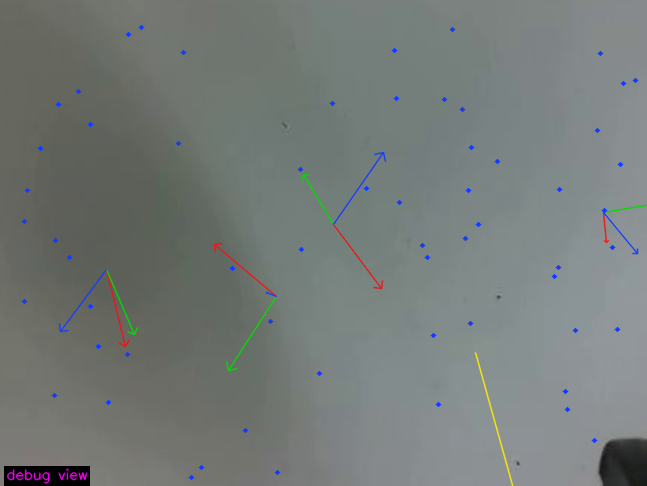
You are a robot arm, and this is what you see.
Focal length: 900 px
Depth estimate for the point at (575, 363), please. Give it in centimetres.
About 37.2 cm from the camera.
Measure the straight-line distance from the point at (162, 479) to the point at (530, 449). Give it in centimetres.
My estimate is 15.1 cm.
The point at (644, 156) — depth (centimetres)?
It's about 42.1 cm away.
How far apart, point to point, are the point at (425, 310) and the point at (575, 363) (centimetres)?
I'd say 7.9 cm.
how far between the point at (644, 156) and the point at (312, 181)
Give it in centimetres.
It comes to 18.4 cm.
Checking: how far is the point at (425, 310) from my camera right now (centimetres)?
It's 33.6 cm away.
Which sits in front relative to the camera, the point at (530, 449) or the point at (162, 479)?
The closer one is the point at (162, 479).
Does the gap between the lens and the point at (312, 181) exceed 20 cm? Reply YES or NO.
YES
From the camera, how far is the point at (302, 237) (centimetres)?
About 31.3 cm from the camera.
